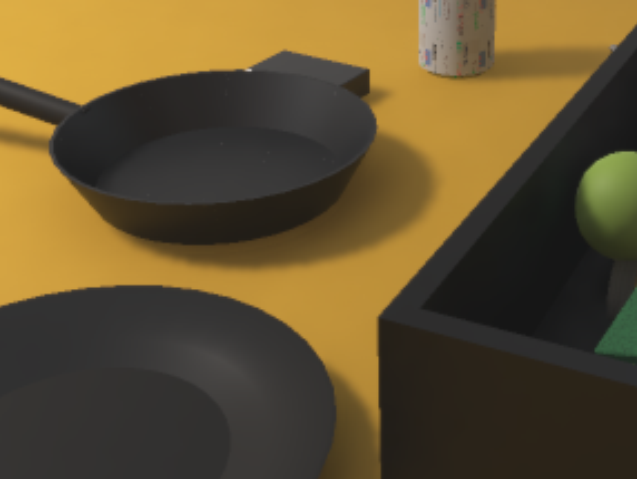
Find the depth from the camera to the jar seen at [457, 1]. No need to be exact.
98 cm

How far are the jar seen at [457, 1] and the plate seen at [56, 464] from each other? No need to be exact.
57 cm

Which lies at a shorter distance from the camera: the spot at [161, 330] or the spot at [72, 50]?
the spot at [161, 330]

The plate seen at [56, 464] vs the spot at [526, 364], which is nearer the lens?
the spot at [526, 364]

